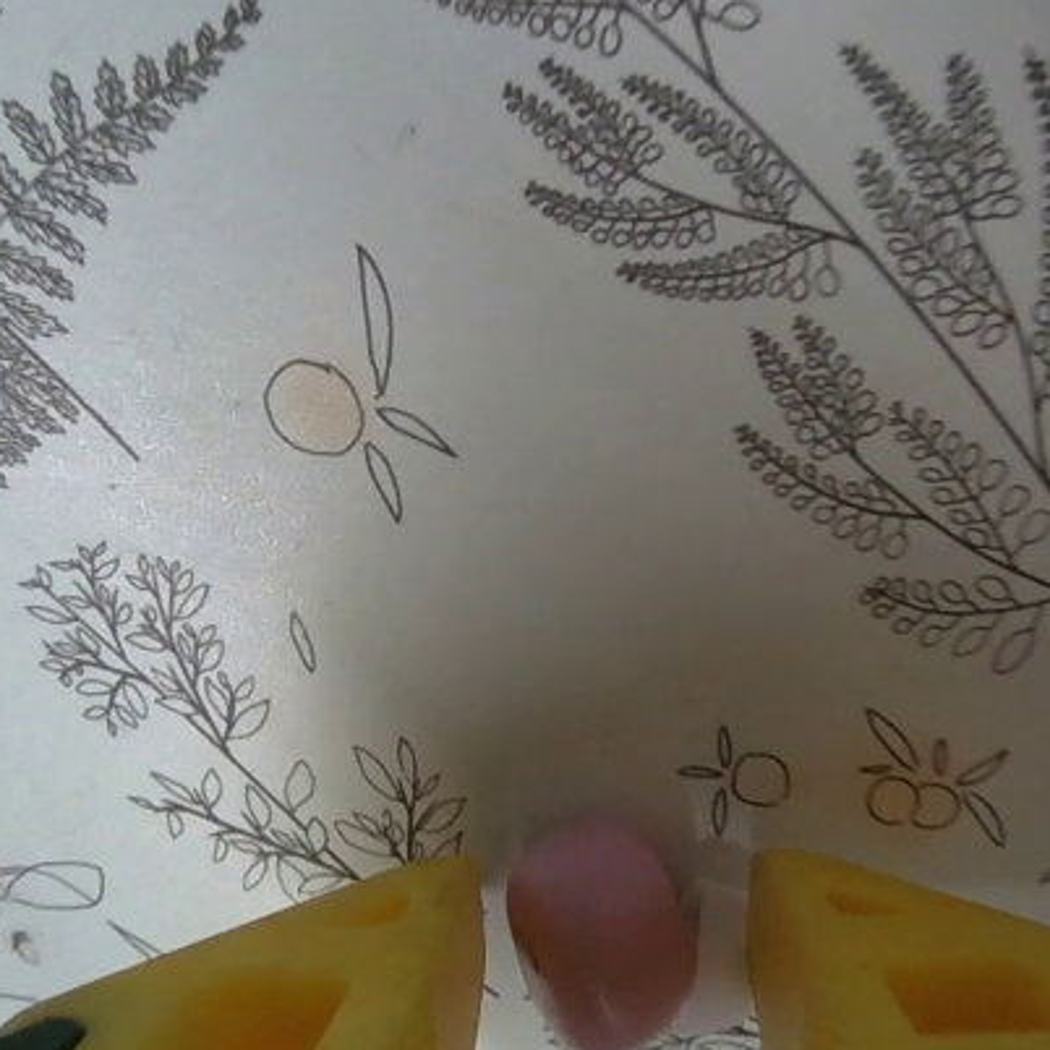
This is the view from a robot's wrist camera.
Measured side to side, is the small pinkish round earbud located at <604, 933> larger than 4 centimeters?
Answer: No.
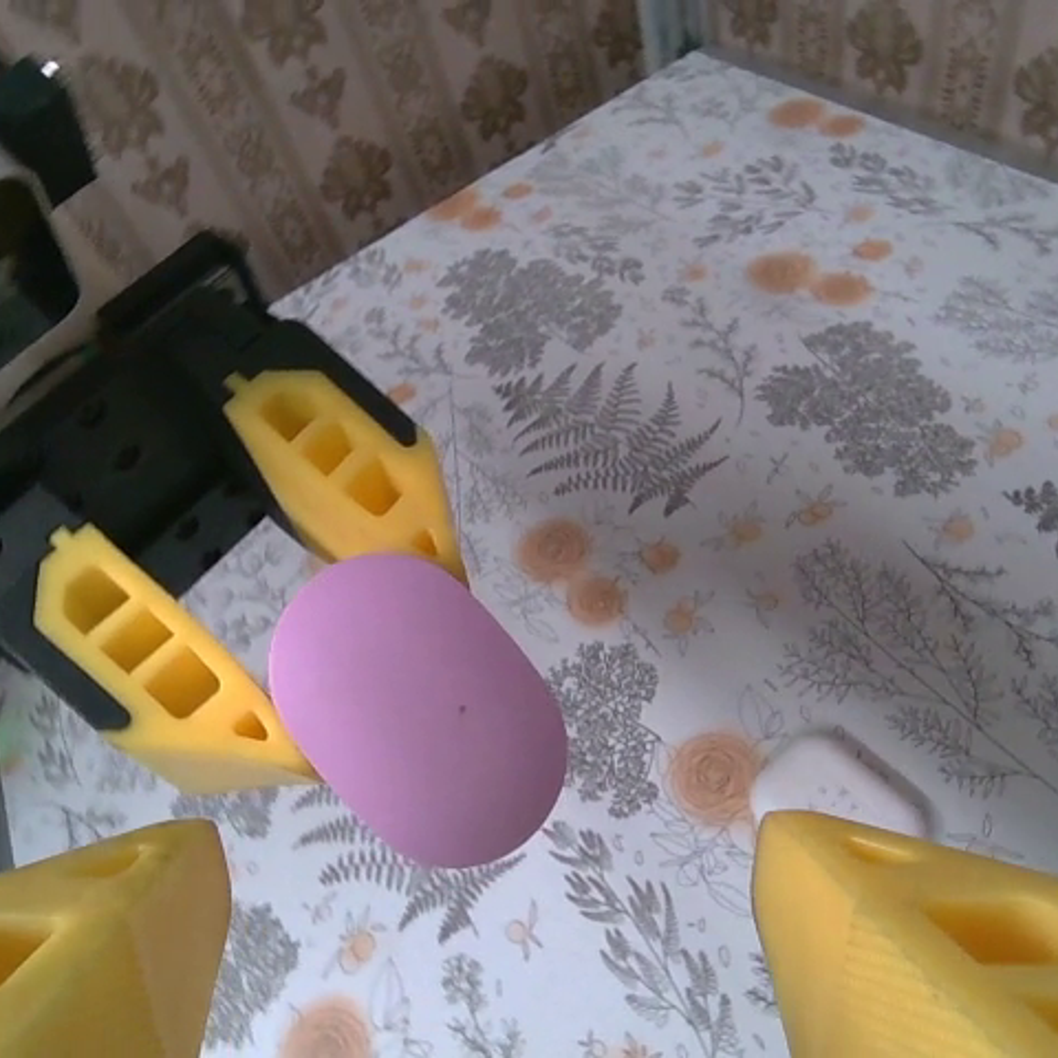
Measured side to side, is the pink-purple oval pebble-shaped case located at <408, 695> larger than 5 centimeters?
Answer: No.
